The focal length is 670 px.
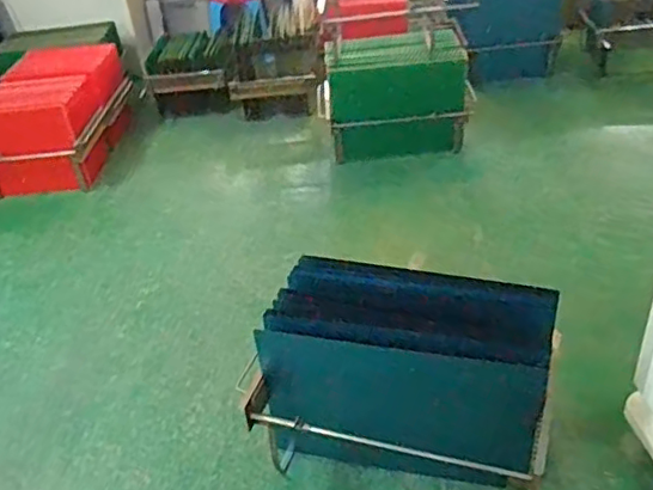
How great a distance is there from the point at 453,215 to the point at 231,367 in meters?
1.215

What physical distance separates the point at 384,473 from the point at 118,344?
1.066 m

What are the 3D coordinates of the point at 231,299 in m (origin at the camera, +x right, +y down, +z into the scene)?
(-0.343, 0.197, 2.406)

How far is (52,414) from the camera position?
1987mm

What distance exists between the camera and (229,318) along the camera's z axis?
232.5 cm

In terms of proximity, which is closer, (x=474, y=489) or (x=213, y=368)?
(x=474, y=489)

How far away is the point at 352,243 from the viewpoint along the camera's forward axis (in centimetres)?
265.1

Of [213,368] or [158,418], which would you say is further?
[213,368]

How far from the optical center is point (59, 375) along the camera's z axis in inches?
85.27

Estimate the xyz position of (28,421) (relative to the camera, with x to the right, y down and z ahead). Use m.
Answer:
(-0.900, 0.532, 1.969)

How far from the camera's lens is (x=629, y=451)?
1.812 metres

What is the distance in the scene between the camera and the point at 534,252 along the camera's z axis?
2559 millimetres

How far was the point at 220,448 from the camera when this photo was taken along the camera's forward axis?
181.7 centimetres

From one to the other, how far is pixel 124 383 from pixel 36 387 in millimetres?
291

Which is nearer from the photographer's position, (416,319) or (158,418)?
(416,319)

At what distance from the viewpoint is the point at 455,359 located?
5.642 ft

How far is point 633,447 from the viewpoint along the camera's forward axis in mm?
1816

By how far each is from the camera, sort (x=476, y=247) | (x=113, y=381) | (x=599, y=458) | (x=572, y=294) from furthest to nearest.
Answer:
1. (x=476, y=247)
2. (x=572, y=294)
3. (x=113, y=381)
4. (x=599, y=458)

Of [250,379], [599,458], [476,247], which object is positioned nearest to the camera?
[250,379]

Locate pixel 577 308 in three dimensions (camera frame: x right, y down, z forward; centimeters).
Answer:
(83.9, 21.6, 229.3)

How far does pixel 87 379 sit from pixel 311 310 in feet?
2.960

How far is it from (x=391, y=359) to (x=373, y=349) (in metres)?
0.052

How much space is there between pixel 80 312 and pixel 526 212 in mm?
1842
